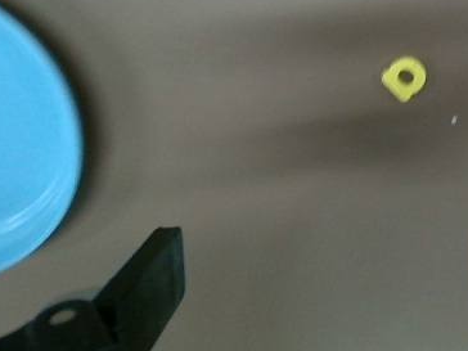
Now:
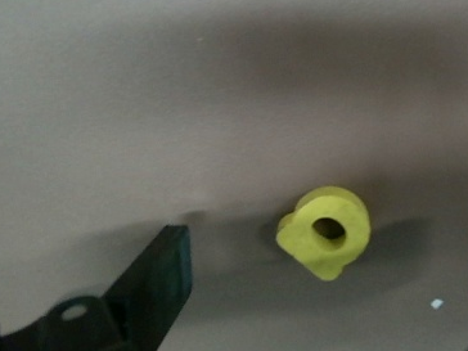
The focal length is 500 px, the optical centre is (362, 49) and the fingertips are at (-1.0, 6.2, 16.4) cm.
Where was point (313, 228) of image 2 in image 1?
[398, 76]
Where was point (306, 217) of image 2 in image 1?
[395, 70]
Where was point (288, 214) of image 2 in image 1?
[386, 68]
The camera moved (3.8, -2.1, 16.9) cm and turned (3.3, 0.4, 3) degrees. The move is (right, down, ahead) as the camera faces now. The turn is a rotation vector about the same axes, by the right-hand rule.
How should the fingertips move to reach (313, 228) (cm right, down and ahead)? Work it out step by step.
Same point in image 1: (398, 76)
Lens distortion: small
With the camera's turn undone = (398, 76) rotated by (-3.3, -0.4, -3) degrees = (397, 103)
Shift in y = 103 - 228 = -125 px
Pixels from centre = 103 - 49 = 54 px
Depth = (focal length × move down - pixels from centre × move ahead) / shift = (500 × (-2.1) - 54 × 16.9) / (-125) = (-1050 - 912.6) / (-125) = -1962.6 / (-125) = 15.7 cm
Right of the camera = (x - centre x) × depth / focal length = (313 - 362) × 15.7 / 500 = -1.5 cm
Down from the camera = (y - centre y) × depth / focal length = (228 - 49) × 15.7 / 500 = 5.6 cm
From the fingertips = (right, down, depth) - fingertips = (-1.5, 5.6, 15.7) - (-1.0, 6.2, 16.4) = (-0.5, -0.6, -0.7) cm
Would the fingertips close on that exact spot? yes
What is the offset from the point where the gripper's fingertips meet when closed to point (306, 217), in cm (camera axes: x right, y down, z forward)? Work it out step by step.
Same point in image 1: (395, 70)
Lens distortion: small
With the camera's turn undone = (395, 70) rotated by (-3.3, -0.4, -3) degrees = (393, 97)
Shift in y = 97 - 217 = -120 px
Pixels from centre = 97 - 49 = 48 px
Depth = (focal length × move down - pixels from centre × move ahead) / shift = (500 × (-2.1) - 48 × 16.9) / (-120) = (-1050 - 811.2) / (-120) = -1861.2 / (-120) = 15.5 cm
Right of the camera = (x - centre x) × depth / focal length = (306 - 362) × 15.5 / 500 = -1.7 cm
Down from the camera = (y - centre y) × depth / focal length = (217 - 49) × 15.5 / 500 = 5.2 cm
From the fingertips = (right, down, depth) - fingertips = (-1.7, 5.2, 15.5) - (-1.0, 6.2, 16.4) = (-0.7, -1.0, -0.9) cm
Would the fingertips close on that exact spot? maybe
